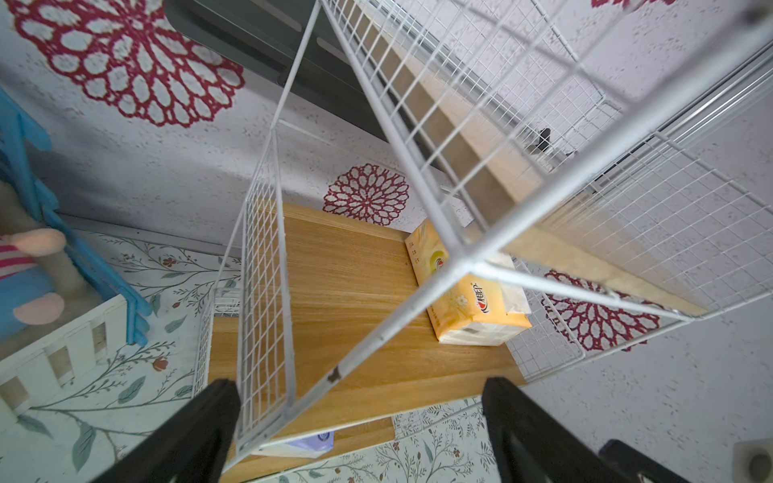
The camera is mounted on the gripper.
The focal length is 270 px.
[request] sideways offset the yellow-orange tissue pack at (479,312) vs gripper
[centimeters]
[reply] Right: 10.0cm.
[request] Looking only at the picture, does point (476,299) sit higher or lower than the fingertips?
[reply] Higher.
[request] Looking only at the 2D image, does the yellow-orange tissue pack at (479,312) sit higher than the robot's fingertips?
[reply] Yes.
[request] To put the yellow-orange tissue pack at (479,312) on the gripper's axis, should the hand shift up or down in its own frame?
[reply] Down.
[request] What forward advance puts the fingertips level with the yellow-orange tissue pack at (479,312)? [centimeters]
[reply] 12.6cm.
